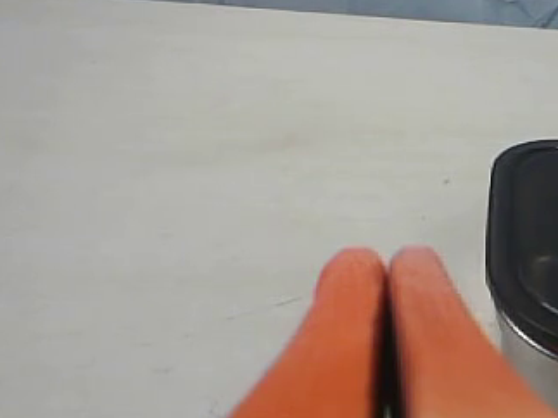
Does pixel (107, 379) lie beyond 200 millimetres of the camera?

Yes.

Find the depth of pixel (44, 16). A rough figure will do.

~658 millimetres.

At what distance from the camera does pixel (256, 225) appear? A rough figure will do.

~451 millimetres.

